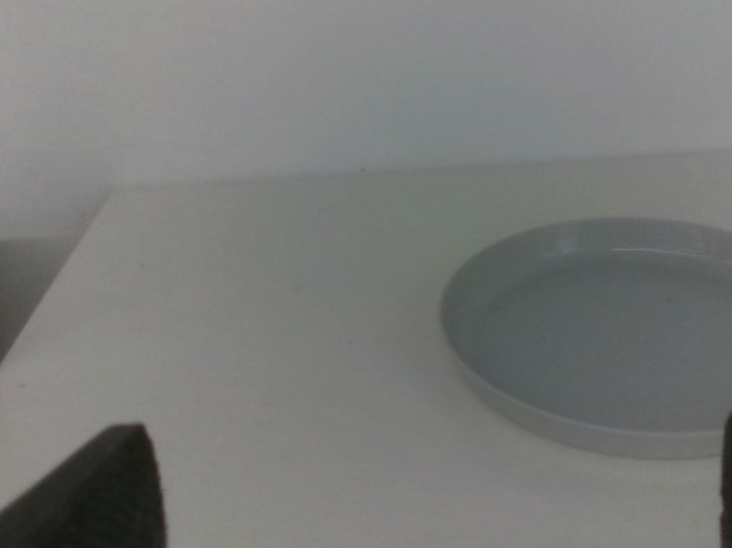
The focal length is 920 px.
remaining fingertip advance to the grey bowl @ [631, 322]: 305mm
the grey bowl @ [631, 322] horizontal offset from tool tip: Right 100mm
